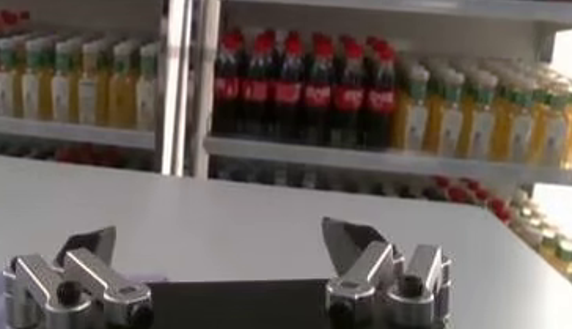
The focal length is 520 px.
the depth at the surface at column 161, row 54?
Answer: 1.06 m from the camera.
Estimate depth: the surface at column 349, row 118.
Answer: The surface at column 349, row 118 sits about 1.21 m away.
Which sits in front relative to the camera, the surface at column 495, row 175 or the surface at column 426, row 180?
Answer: The surface at column 495, row 175 is nearer.
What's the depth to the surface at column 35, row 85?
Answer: 1.18 m from the camera.
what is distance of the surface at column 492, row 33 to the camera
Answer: It's about 1.49 m away.
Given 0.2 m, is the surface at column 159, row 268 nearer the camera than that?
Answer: Nope.
